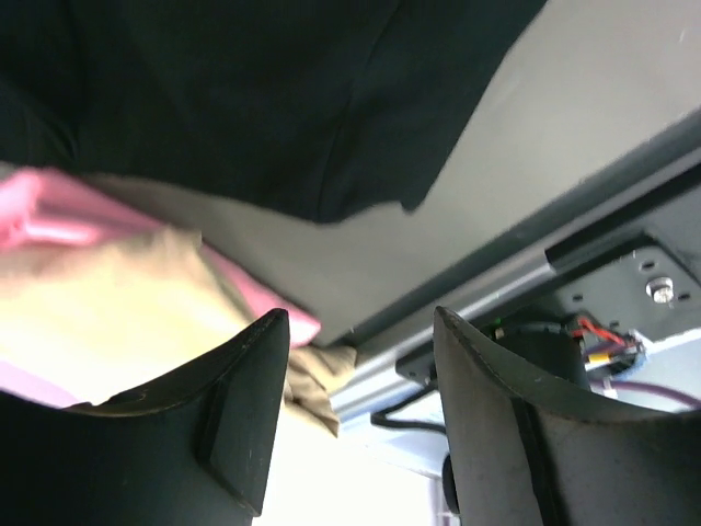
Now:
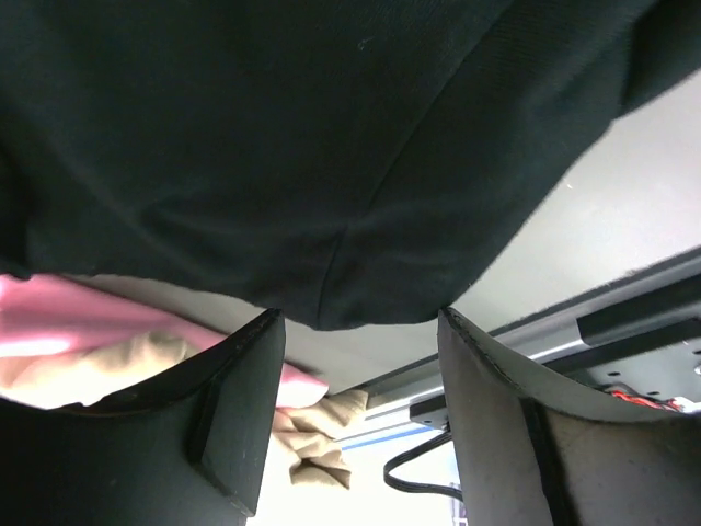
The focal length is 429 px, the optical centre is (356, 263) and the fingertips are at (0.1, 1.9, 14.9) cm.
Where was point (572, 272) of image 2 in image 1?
[536, 174]
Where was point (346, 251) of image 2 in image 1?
[349, 126]
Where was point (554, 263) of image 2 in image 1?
[520, 165]
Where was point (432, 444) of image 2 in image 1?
[416, 398]
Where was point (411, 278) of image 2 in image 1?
[399, 147]
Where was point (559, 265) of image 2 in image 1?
[524, 167]
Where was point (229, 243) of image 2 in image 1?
[249, 124]
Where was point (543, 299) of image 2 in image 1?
[514, 211]
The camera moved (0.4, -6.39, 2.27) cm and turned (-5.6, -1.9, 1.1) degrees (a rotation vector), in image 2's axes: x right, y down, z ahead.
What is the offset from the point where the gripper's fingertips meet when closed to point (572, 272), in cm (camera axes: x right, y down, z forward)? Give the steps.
Same point in image 1: (536, 174)
Lens distortion: small
Corrected for the turn = (536, 174) rotated by (5.6, 1.9, -1.1) degrees = (556, 124)
Parallax in y = 124 − 272 = -148 px
Pixels from centre = 124 − 263 = -139 px
Depth = (focal length × move down − pixels from centre × move ahead) ÷ parallax = (429 × (-6.39) − (-139) × 2.27) ÷ (-148) = (-2741.31 − (-315.53)) ÷ (-148) = -2425.78 ÷ (-148) = 16.4 cm
Right of the camera = (x − centre x) × depth ÷ focal length = (572 − 356) × 16.4 ÷ 429 = 8.3 cm
Down from the camera = (y − centre y) × depth ÷ focal length = (272 − 263) × 16.4 ÷ 429 = 0.3 cm
From the fingertips = (right, down, depth) − fingertips = (8.3, 0.3, 16.4) − (0.1, 1.9, 14.9) = (8.2, -1.6, 1.5) cm
Would the fingertips close on that exact spot? no
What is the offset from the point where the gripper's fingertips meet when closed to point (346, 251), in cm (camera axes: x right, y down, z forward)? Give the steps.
Same point in image 1: (349, 126)
Lens distortion: small
Corrected for the turn = (349, 126) rotated by (5.6, 1.9, -1.1) degrees = (360, 78)
Parallax in y = 78 − 251 = -173 px
Pixels from centre = 78 − 263 = -185 px
Depth = (focal length × move down − pixels from centre × move ahead) ÷ parallax = (429 × (-6.39) − (-185) × 2.27) ÷ (-173) = (-2741.31 − (-419.95)) ÷ (-173) = -2321.36 ÷ (-173) = 13.4 cm
Right of the camera = (x − centre x) × depth ÷ focal length = (346 − 356) × 13.4 ÷ 429 = -0.3 cm
Down from the camera = (y − centre y) × depth ÷ focal length = (251 − 263) × 13.4 ÷ 429 = -0.4 cm
From the fingertips = (right, down, depth) − fingertips = (-0.3, -0.4, 13.4) − (0.1, 1.9, 14.9) = (-0.4, -2.3, -1.5) cm
Would the fingertips close on that exact spot? no
